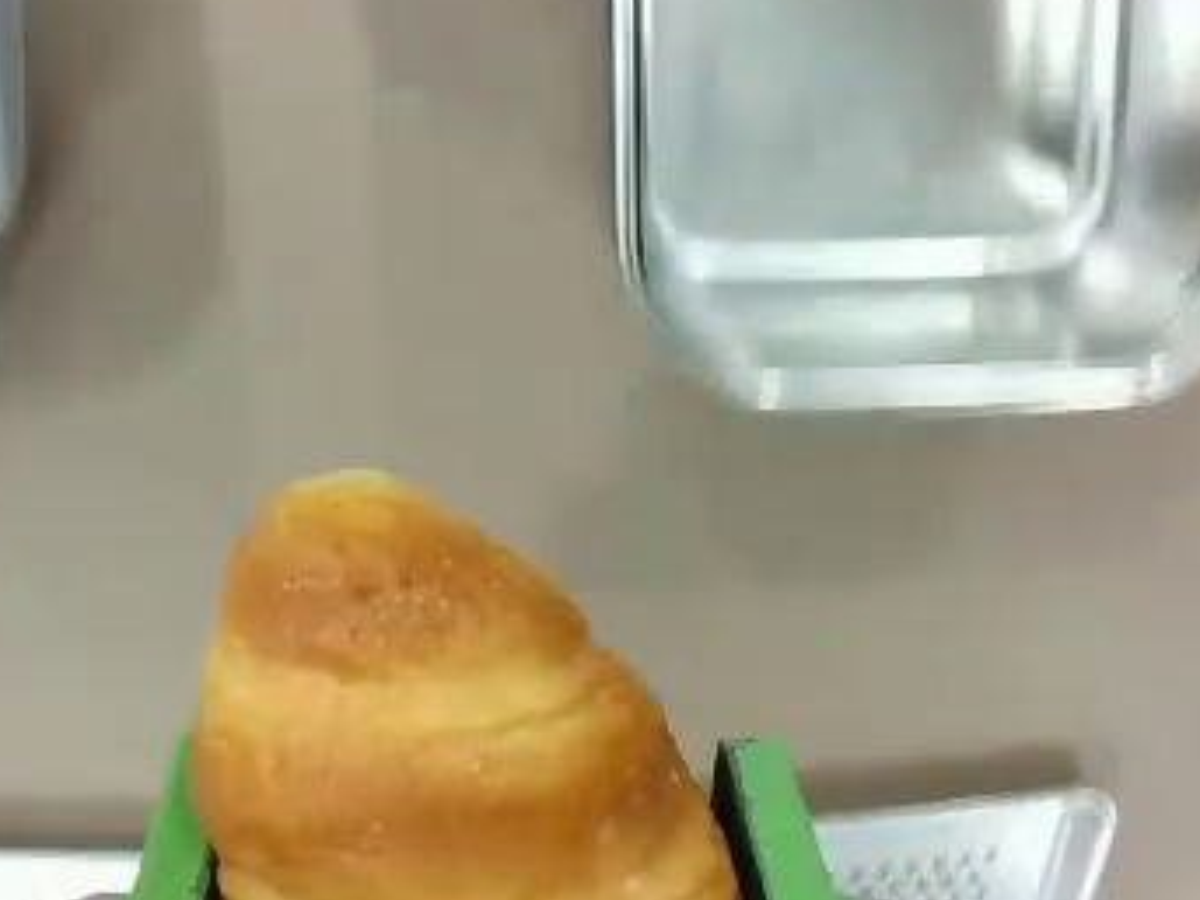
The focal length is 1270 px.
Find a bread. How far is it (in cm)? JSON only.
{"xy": [453, 807], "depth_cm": 10.2}
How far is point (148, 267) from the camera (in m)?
0.25
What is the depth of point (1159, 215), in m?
0.23
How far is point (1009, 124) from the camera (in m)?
0.25
